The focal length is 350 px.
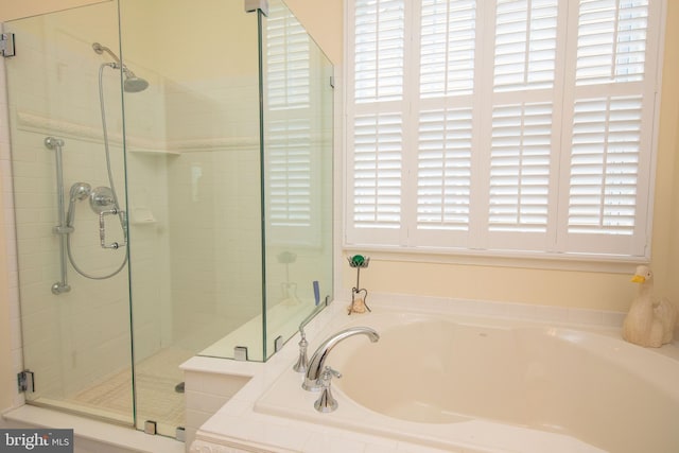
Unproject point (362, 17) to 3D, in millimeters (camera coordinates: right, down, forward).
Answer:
(124, -1140, 1903)

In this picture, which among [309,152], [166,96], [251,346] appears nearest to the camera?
[251,346]

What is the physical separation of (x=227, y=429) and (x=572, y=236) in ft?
5.48

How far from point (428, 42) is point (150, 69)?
5.13 ft

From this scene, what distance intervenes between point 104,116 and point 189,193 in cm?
59

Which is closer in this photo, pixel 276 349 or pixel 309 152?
pixel 276 349

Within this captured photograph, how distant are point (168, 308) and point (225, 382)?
0.99m

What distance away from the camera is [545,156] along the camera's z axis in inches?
66.0

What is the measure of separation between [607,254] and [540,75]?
901 mm

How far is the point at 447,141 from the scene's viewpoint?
5.94ft

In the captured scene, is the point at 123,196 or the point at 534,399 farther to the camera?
the point at 123,196

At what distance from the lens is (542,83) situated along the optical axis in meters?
1.67

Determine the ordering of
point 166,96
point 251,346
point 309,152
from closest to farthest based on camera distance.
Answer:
point 251,346 < point 309,152 < point 166,96

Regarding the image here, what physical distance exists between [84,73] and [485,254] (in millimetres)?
2309

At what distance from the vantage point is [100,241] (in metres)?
1.95

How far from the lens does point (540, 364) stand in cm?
158

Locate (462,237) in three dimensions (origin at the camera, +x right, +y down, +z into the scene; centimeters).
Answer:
(64, 6, 183)

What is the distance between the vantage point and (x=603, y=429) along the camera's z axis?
138cm

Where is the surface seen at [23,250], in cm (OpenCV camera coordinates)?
(-158, 12, 174)

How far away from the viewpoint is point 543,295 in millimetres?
1763

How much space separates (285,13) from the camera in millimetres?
1503

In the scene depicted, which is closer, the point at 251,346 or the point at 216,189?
the point at 251,346

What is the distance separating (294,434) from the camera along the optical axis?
0.91m
